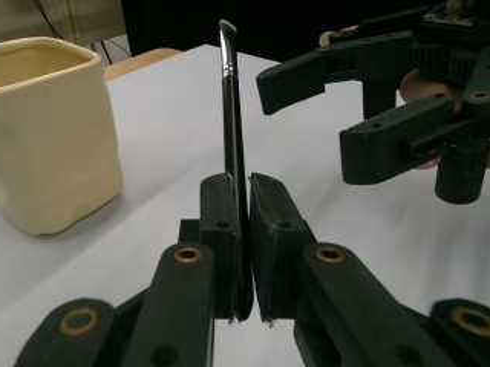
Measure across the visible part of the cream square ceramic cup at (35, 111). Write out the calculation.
Actual size: about 12.8 cm
Edges: (2, 43), (85, 214)
Size in the image = sqrt((85 - 2)^2 + (214 - 43)^2) = 190 px
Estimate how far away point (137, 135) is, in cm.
34.3
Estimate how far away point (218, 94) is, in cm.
42.8
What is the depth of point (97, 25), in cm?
150.2
